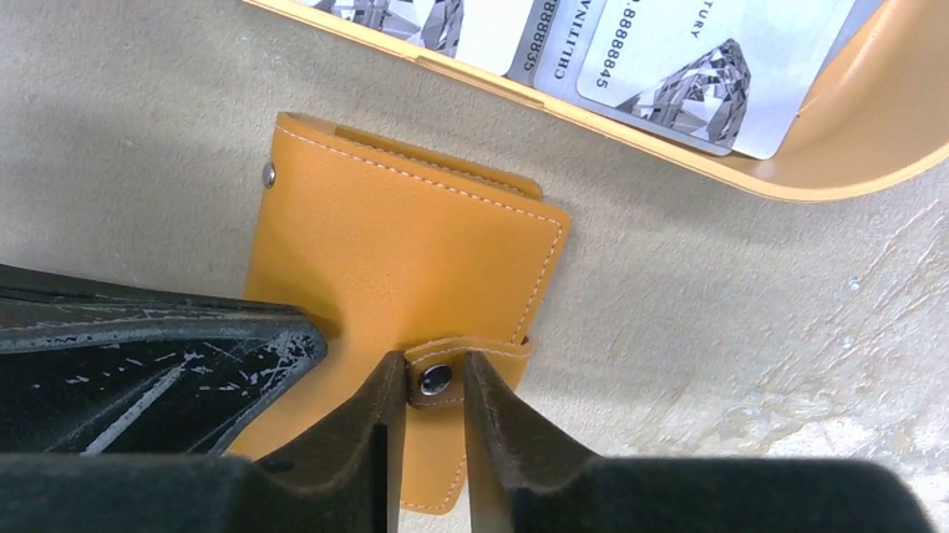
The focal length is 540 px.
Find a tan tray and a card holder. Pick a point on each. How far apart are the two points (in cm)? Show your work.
Tan tray: pixel (876, 125), depth ≈ 11.9 cm
Card holder: pixel (410, 239), depth ≈ 13.9 cm
Offset in the image plane ≈ 10.7 cm
Depth offset = 13.9 - 11.9 = 2.0 cm
Total distance = √(offset in the image plane² + depth offset²) = √(10.7² + 2.0²) = 10.9 cm
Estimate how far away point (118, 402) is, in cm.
11.1
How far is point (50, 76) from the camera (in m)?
0.141
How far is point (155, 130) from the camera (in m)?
0.145
